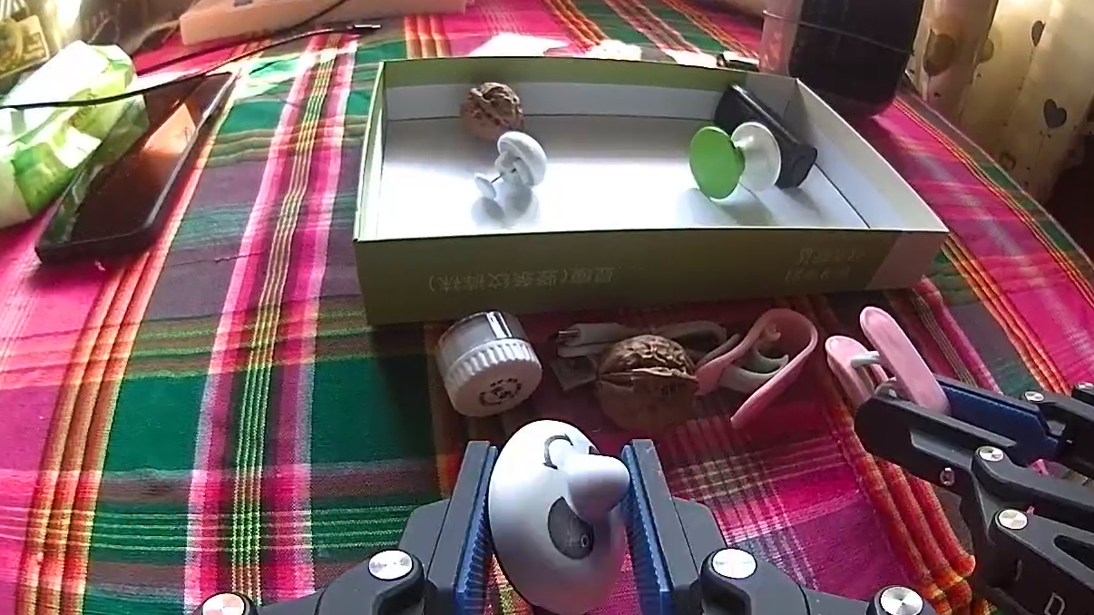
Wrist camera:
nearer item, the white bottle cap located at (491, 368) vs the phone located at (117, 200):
white bottle cap
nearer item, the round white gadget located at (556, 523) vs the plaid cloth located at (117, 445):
round white gadget
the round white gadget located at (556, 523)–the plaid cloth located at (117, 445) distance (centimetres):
14
